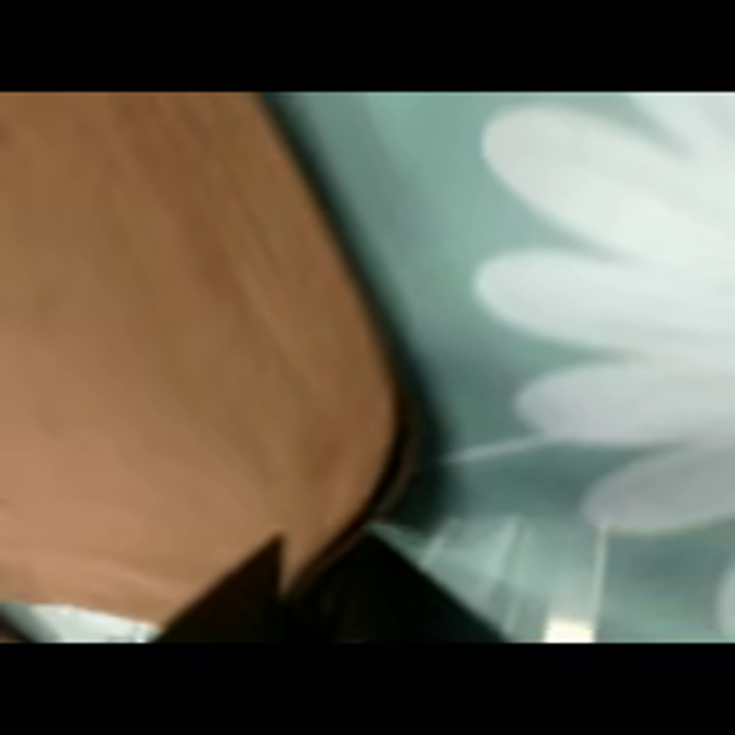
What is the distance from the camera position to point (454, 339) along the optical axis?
131 millimetres

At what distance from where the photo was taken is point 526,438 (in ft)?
0.439

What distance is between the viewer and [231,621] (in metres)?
0.137

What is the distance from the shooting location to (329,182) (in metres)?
0.122

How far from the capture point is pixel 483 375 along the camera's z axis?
13.0 centimetres

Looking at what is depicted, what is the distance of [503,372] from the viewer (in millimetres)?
131

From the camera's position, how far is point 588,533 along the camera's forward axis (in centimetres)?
14.4

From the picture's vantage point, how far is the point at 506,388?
13.0 centimetres

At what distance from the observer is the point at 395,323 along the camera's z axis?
0.431 feet
